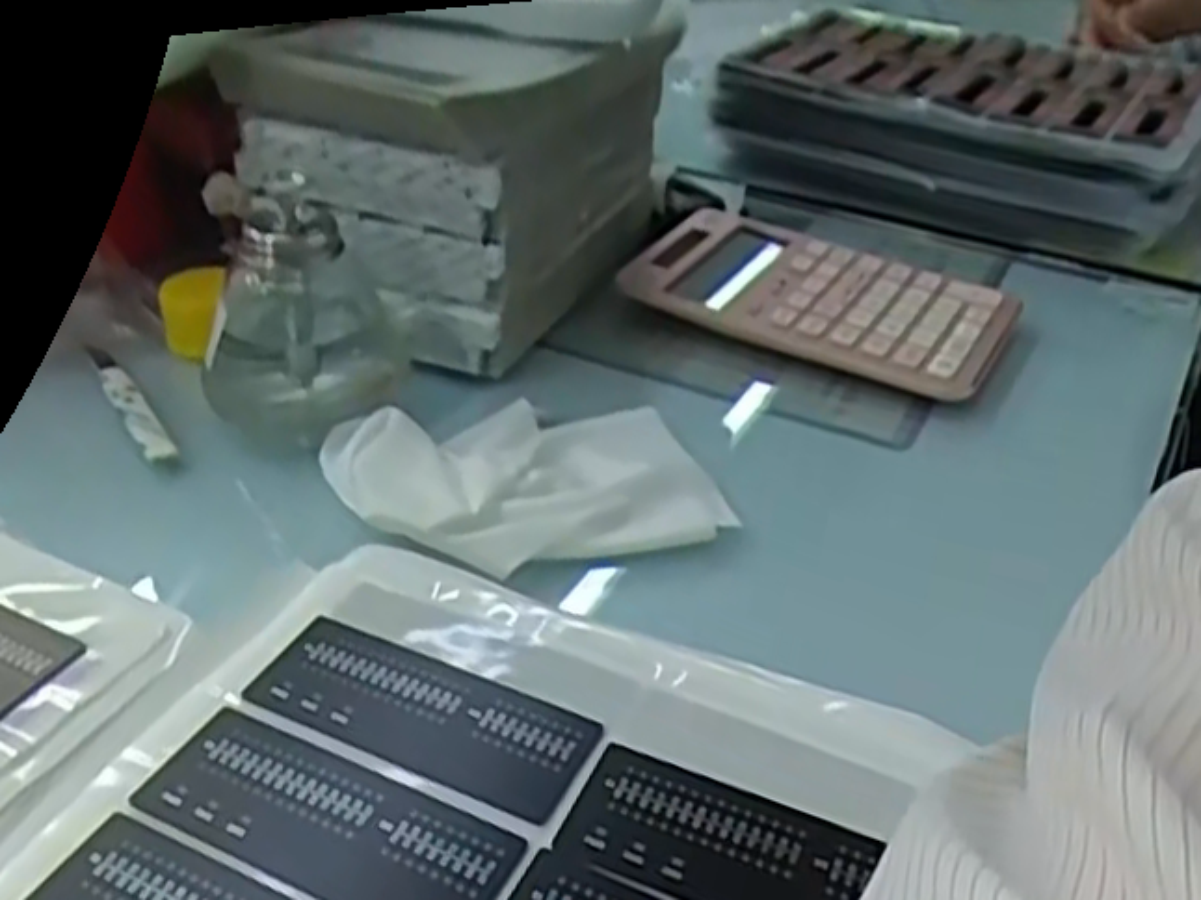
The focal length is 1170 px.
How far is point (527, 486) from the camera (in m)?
0.44
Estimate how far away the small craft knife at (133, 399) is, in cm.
49.4
